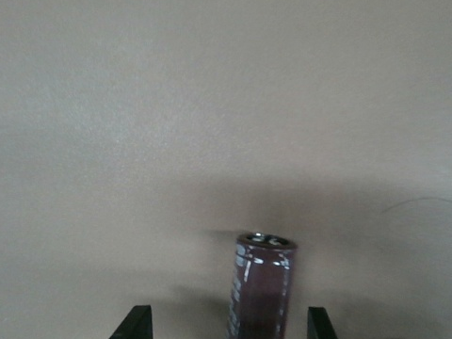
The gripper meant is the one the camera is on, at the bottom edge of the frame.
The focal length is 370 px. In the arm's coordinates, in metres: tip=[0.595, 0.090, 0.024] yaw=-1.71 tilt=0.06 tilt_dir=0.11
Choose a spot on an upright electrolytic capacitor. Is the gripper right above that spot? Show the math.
Upright electrolytic capacitor: at (261, 303)
Where the gripper would land: (230, 327)
Offset right in the picture ~ 0.015 m
Offset up in the picture ~ 0.012 m
Picture right, in the arm's axes = (cos(yaw), sin(yaw)) = (cos(-1.71), sin(-1.71)) = (-0.139, -0.990)
Picture up, in the arm's axes = (-sin(yaw), cos(yaw)) = (0.990, -0.139)
Move = offset right * picture right + offset up * picture up = 0.015 * (-0.139, -0.990) + 0.012 * (0.990, -0.139) = (0.010, -0.017) m
Target = tip + move = (0.595, 0.090) + (0.010, -0.017) = (0.605, 0.073) m
Length of the move = sqrt(0.010**2 + (-0.017)**2) = 0.01972 m
Lined up (within 0.02 m)? 0.01972 < 0.02, so yes
